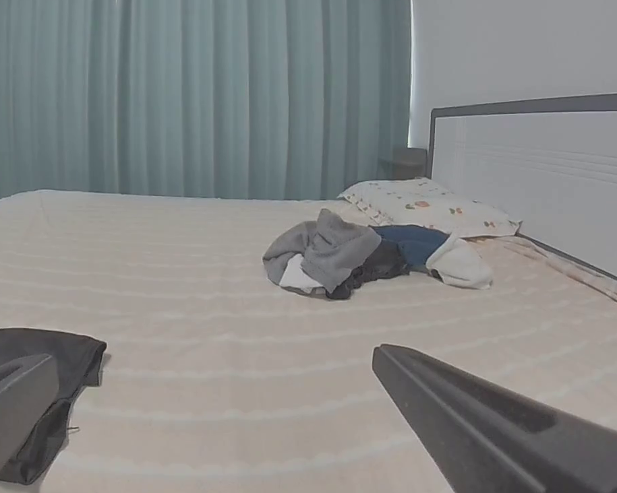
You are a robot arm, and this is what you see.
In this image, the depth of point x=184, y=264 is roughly 79 centimeters.
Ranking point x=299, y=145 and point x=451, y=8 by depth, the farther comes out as point x=299, y=145.
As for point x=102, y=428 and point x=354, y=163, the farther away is point x=354, y=163.
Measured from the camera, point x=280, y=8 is 162 centimeters away.
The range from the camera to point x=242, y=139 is 182 centimeters.
